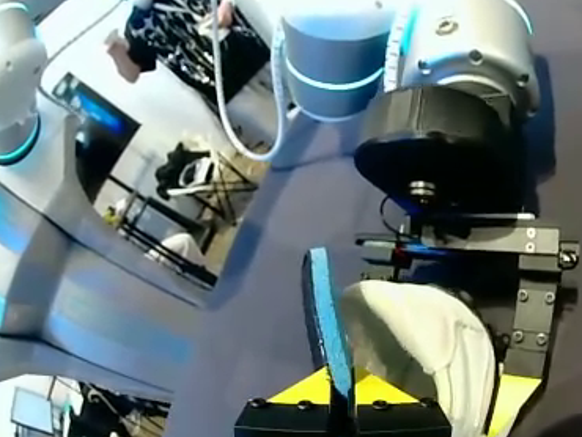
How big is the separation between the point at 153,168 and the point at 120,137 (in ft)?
1.560

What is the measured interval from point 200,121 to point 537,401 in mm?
3199

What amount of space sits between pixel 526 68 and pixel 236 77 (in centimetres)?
128.7

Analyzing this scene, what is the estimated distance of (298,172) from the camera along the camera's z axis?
1.526ft

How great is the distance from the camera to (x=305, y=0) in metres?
0.218

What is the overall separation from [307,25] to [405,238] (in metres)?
0.177

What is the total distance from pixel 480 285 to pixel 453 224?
0.245 ft

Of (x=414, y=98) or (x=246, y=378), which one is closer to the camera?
(x=414, y=98)

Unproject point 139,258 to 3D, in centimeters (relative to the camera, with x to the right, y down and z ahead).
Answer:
(-37.1, 8.9, 74.0)

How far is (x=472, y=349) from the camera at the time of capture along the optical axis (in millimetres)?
117

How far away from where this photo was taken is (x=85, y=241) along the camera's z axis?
61.1 cm

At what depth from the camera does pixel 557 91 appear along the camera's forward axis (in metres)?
0.223

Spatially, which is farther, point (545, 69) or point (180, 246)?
point (180, 246)

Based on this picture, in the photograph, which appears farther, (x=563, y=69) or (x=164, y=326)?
(x=164, y=326)

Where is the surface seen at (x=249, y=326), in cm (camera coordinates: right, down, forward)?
(-4.9, 11.9, 35.6)

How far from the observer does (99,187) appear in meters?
2.286

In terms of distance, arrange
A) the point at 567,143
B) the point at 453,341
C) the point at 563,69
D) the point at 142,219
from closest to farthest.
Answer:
the point at 453,341, the point at 567,143, the point at 563,69, the point at 142,219

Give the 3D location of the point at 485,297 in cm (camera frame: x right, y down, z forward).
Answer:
(13.0, 5.3, 19.0)

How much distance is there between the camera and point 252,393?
29.6cm

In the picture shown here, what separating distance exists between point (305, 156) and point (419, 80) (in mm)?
295

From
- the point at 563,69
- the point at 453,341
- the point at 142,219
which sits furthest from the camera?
the point at 142,219

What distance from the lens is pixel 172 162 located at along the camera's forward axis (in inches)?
90.34

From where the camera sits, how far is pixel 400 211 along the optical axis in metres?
0.290
